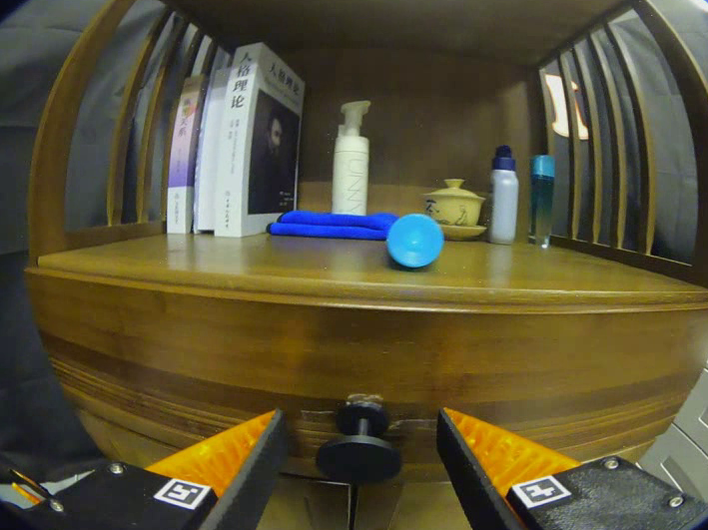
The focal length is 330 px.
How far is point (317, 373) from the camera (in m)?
0.151
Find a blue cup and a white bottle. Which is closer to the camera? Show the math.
Blue cup: at (415, 238), depth ≈ 17.8 cm
White bottle: at (349, 146), depth ≈ 36.7 cm
Comparison: 17.8 < 36.7
Answer: blue cup
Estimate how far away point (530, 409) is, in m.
0.148
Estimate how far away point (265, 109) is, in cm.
32.1
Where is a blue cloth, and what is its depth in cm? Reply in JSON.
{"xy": [300, 223], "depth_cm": 34.9}
